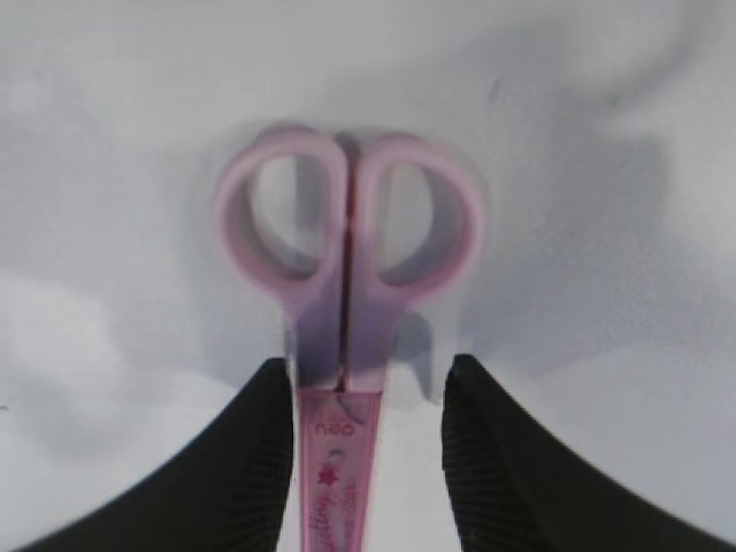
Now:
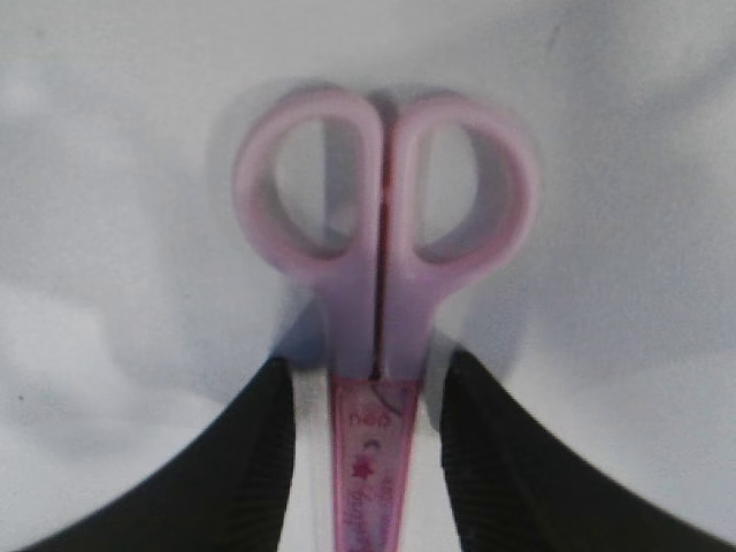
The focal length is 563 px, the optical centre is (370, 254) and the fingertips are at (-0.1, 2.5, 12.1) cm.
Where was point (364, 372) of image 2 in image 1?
[330, 384]
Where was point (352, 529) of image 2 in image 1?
[318, 534]
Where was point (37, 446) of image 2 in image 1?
[33, 441]
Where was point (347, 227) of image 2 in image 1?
[316, 251]
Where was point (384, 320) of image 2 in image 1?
[349, 336]
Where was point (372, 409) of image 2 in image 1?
[336, 420]
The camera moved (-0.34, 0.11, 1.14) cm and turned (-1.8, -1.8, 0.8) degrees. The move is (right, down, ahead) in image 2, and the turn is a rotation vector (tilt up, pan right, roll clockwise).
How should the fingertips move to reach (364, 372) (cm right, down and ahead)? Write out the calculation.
Match in image 1: (330, 384)
Lens distortion: small
Corrected for the turn = (330, 384) rotated by (1.8, 1.8, -0.8) degrees = (350, 366)
Parallax in x = 350 - 364 = -14 px
Pixels from centre = 350 - 370 = -20 px
Depth = (focal length * move right - pixels from centre * move ahead) / parallax = (563 * (-0.34) - (-20) * 1.14) / (-14) = (-191.42 - (-22.8)) / (-14) = -168.62 / (-14) = 12.0 cm
Right of the camera = (x - centre x) * depth / focal length = (364 - 370) * 12.0 / 563 = -0.1 cm
Down from the camera = (y - centre y) * depth / focal length = (372 - 254) * 12.0 / 563 = 2.5 cm
Offset = (right, down, depth) - fingertips = (-0.1, 2.5, 12.0) - (-0.1, 2.5, 12.1) = (0.0, 0.0, -0.1) cm
Between the fingers? yes
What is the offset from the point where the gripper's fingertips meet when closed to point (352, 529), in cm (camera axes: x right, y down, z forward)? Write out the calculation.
Match in image 1: (318, 534)
Lens distortion: small
Corrected for the turn = (318, 534) rotated by (1.8, 1.8, -0.8) degrees = (340, 512)
Parallax in y = 512 - 529 = -17 px
Pixels from centre = 512 - 254 = 258 px
Depth = (focal length * move down - pixels from centre * move ahead) / parallax = (563 * 0.11 - 258 * 1.14) / (-17) = (61.93 - 294.12) / (-17) = -232.19 / (-17) = 13.7 cm
Right of the camera = (x - centre x) * depth / focal length = (352 - 370) * 13.7 / 563 = -0.4 cm
Down from the camera = (y - centre y) * depth / focal length = (529 - 254) * 13.7 / 563 = 6.7 cm
Offset = (right, down, depth) - fingertips = (-0.4, 6.7, 13.7) - (-0.1, 2.5, 12.1) = (-0.3, 4.2, 1.6) cm
Between the fingers? no
